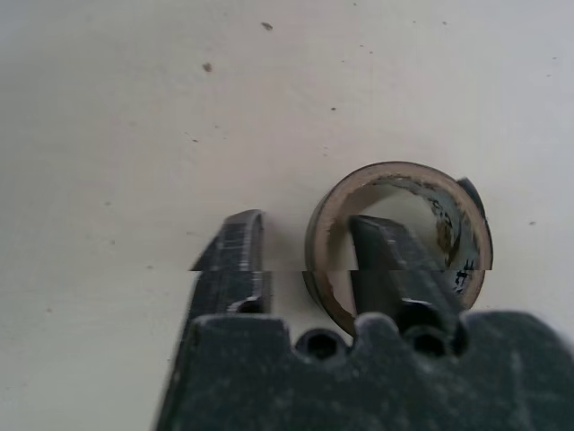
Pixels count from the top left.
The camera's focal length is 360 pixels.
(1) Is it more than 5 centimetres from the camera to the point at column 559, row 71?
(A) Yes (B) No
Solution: (A)
